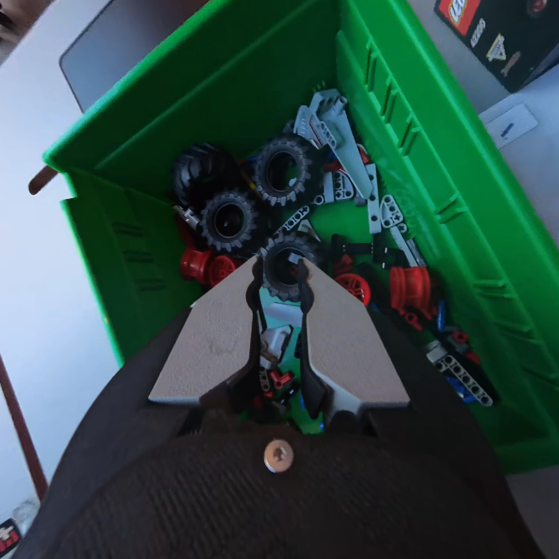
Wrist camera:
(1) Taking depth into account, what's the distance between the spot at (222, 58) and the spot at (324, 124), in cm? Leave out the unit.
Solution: 8.2
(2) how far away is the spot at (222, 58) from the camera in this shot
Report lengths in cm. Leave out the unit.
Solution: 15.2
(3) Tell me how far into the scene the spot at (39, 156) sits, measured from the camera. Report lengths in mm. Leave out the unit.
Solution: 308
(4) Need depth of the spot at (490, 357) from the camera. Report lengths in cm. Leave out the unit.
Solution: 16.1
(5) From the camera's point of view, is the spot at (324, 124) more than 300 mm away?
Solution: no
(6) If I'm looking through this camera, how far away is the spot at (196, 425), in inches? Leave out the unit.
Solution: 2.5
